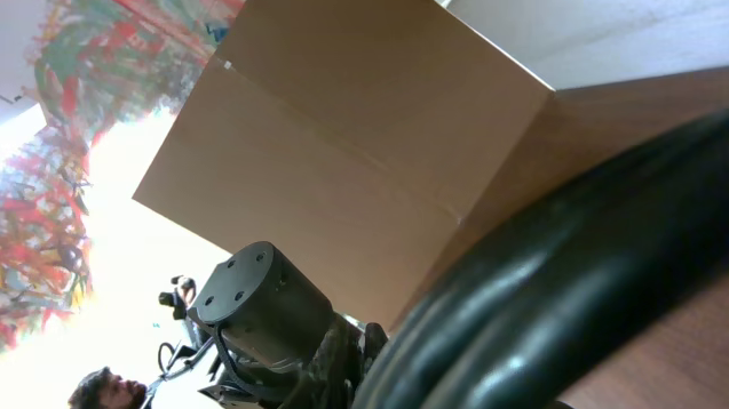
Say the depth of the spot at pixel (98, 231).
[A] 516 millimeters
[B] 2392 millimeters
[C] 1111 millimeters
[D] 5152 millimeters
B
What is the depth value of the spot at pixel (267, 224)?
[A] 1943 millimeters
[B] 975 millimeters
B
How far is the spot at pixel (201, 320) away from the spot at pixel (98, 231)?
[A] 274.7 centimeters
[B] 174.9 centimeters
A
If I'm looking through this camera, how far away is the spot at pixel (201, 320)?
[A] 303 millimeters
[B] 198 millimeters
B
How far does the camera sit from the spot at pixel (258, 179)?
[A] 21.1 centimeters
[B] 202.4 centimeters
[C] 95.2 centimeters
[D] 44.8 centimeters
C
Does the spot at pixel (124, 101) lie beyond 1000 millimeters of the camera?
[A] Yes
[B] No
A
